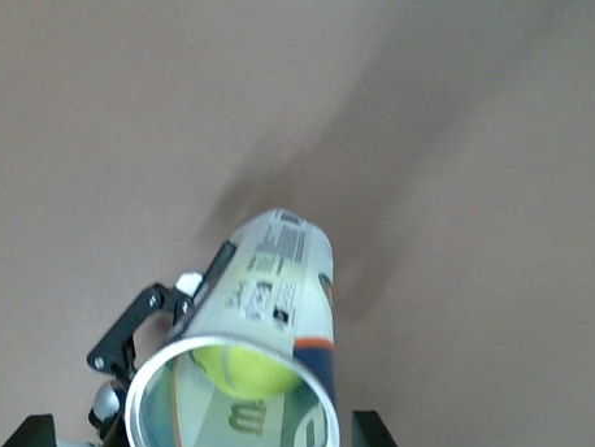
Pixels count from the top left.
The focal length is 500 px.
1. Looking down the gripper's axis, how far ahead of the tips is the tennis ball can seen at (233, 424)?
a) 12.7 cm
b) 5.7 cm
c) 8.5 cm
b) 5.7 cm
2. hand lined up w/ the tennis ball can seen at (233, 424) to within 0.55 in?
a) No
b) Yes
a) No
